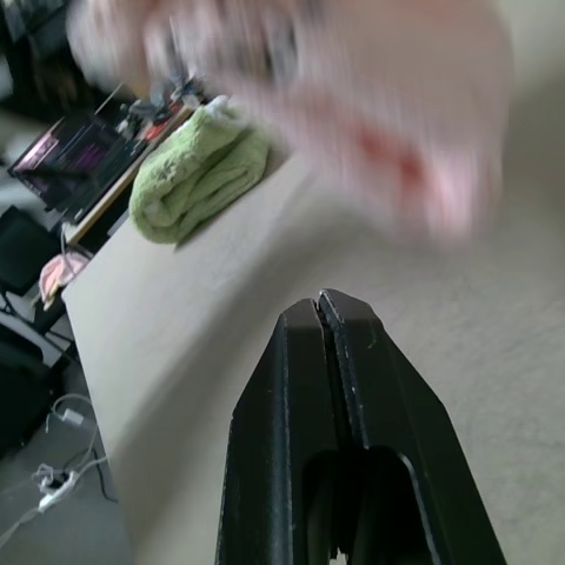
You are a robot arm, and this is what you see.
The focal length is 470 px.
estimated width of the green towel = 13.9cm
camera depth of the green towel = 42.9cm
